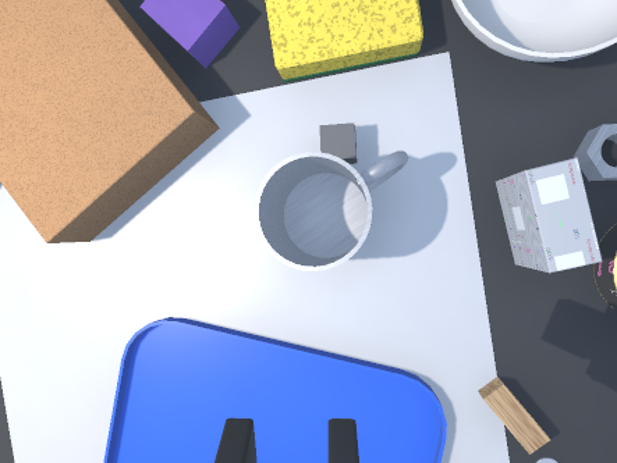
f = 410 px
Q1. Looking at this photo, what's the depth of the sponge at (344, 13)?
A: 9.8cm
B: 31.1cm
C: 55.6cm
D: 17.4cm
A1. B

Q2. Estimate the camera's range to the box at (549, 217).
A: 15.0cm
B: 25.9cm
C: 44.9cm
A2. B

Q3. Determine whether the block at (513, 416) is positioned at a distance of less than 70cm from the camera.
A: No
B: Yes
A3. B

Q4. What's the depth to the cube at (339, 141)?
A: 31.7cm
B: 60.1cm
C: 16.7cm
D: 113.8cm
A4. A

